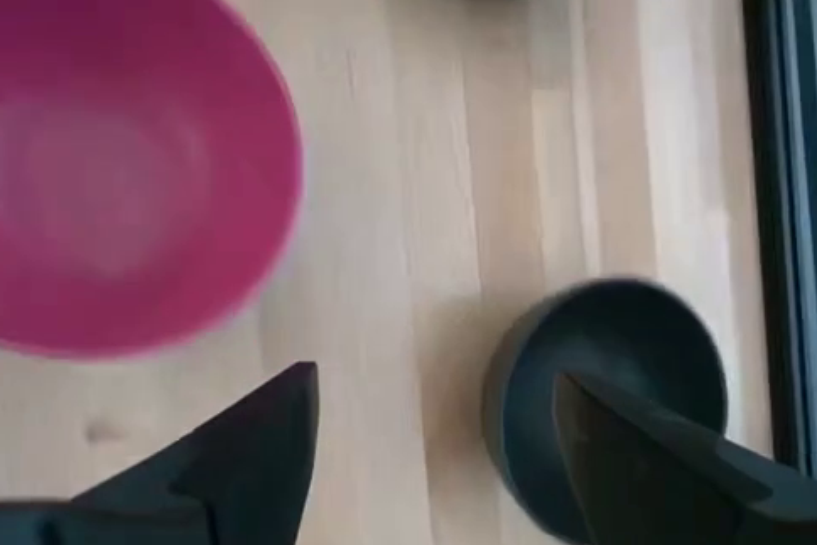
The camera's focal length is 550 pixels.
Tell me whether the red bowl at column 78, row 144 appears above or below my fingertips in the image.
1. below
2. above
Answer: 2
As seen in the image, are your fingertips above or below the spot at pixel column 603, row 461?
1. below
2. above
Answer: 2
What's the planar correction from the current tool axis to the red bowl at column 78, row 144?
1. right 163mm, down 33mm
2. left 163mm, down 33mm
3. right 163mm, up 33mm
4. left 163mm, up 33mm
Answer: 4
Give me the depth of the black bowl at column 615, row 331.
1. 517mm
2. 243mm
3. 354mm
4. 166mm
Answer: 3
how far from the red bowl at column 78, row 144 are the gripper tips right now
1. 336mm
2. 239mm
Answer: 2
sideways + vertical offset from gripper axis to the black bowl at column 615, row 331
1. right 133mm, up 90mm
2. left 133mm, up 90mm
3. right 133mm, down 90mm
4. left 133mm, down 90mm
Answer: 3
